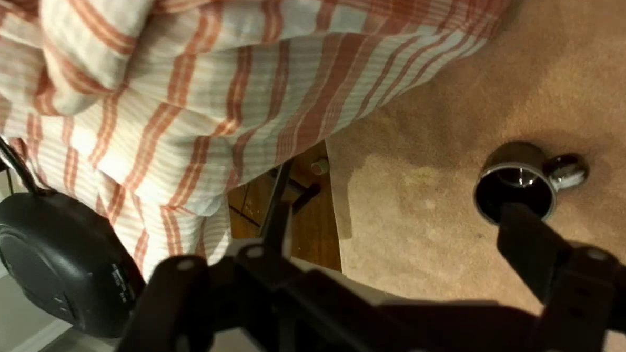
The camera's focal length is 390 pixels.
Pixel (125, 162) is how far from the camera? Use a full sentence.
The range from the camera to pixel (125, 162) is 23.9 centimeters.
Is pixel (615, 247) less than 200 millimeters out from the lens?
No
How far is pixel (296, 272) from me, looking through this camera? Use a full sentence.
From where the picture was taken, pixel (296, 272) is about 10.1 centimeters away.
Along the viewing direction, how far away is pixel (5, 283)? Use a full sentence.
Measured from the camera, pixel (5, 283) is 192.7 centimeters away.
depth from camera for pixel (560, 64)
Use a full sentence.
Pixel (560, 64) lies at roughly 37.8 centimeters from the camera.
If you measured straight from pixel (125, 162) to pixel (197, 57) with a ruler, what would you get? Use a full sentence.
The segment joining pixel (125, 162) and pixel (197, 57) has a length of 9.8 centimeters.
